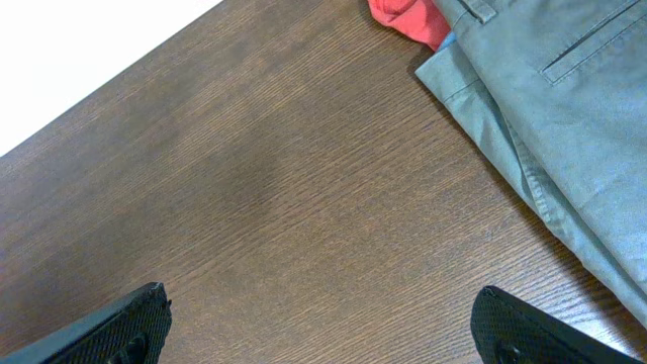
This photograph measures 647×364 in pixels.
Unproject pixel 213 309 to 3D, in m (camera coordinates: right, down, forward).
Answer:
(-0.094, 0.114, 0.288)

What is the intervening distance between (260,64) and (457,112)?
0.193m

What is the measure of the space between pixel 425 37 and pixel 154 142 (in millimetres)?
282

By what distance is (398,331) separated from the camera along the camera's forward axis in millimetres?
251

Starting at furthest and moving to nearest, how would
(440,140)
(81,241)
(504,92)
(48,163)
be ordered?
(48,163)
(81,241)
(440,140)
(504,92)

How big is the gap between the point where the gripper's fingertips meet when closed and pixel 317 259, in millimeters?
184

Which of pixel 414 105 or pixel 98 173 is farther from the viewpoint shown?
pixel 98 173

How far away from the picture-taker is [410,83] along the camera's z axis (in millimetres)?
289

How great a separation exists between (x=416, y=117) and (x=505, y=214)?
0.345ft

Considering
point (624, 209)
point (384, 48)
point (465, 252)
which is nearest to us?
point (624, 209)

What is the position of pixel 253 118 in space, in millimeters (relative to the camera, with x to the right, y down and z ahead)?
(-65, -60, 317)

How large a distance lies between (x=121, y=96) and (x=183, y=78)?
78 millimetres

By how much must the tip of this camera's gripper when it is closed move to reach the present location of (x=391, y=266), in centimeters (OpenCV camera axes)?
(5.7, 3.3, 16.7)

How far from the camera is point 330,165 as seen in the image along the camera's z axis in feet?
0.952

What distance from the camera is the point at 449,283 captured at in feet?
0.818

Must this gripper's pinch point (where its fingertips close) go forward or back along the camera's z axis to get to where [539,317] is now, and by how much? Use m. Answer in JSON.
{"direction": "back", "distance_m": 0.024}

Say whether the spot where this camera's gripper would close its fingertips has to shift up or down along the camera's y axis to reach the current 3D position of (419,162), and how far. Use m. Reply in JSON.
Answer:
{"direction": "up", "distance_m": 0.050}

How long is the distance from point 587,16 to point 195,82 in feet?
1.102

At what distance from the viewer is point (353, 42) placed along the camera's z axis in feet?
1.017

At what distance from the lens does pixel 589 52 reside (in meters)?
0.218

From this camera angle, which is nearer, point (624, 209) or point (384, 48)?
point (624, 209)

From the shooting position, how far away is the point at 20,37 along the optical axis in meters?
0.290

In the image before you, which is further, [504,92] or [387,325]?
[387,325]

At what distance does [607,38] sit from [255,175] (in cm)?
28.1

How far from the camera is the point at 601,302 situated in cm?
22.5

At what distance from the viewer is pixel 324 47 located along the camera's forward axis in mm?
316

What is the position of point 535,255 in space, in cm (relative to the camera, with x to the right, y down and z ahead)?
(15.9, 5.5, 24.0)
